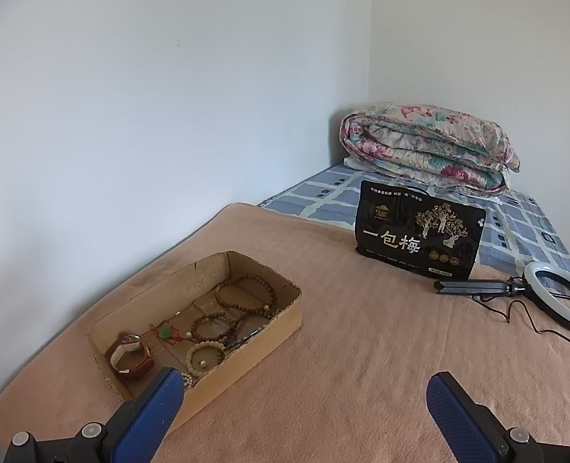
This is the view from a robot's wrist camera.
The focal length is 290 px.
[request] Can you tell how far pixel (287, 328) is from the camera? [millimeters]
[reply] 367 millimeters
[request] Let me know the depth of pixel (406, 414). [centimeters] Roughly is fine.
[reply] 26 centimeters
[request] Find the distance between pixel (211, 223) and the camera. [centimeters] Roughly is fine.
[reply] 69 centimeters
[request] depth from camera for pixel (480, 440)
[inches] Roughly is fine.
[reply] 2 inches
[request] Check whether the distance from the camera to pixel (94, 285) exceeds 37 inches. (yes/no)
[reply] No
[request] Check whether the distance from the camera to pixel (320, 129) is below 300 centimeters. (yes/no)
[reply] Yes
